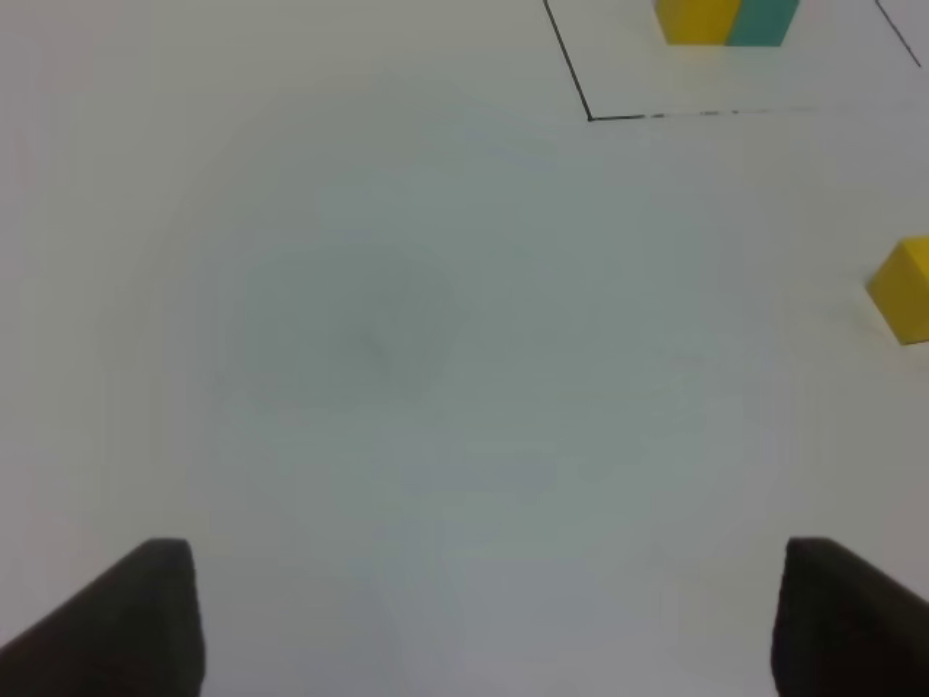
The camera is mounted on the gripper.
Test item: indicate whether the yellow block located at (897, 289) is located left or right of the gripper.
Right, that's it.
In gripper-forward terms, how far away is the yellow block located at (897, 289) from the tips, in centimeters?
31.0 centimeters in the pointing direction.
